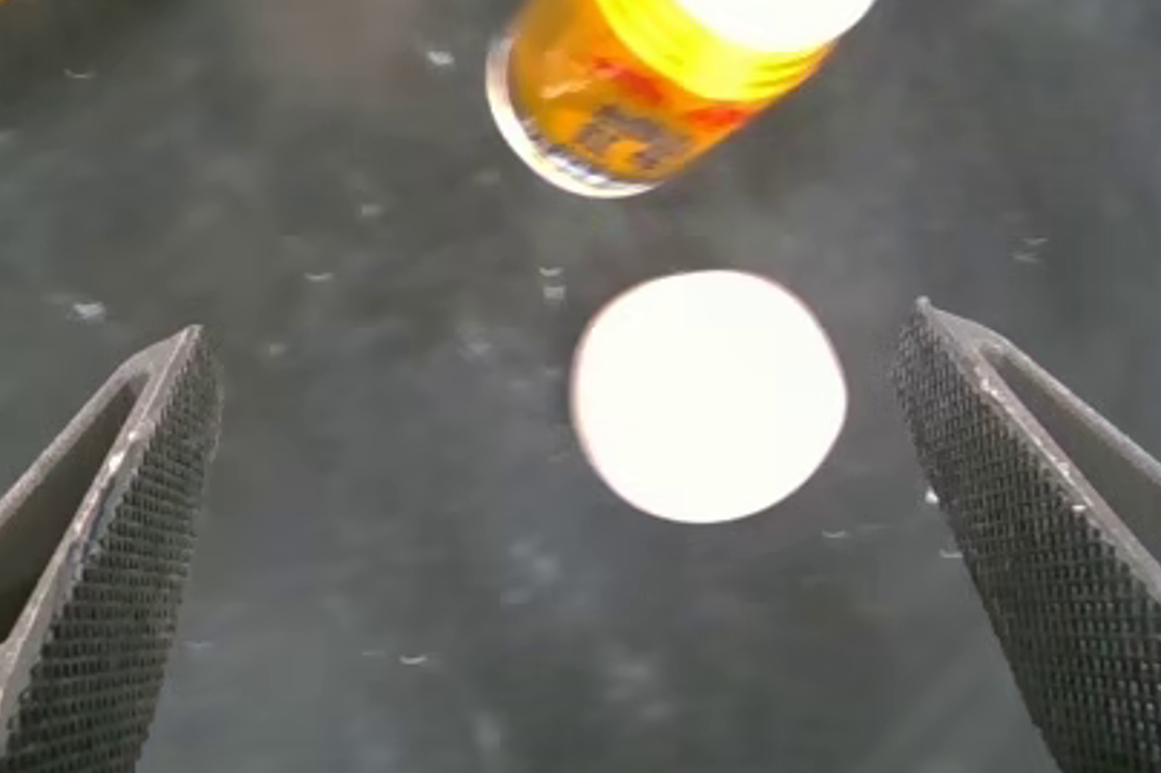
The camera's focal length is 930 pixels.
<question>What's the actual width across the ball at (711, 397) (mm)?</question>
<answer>74mm.</answer>
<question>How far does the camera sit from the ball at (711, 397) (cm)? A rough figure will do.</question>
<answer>24cm.</answer>
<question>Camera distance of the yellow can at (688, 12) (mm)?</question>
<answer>190mm.</answer>
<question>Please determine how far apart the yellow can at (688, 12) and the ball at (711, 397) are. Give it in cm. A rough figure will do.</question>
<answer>10cm.</answer>
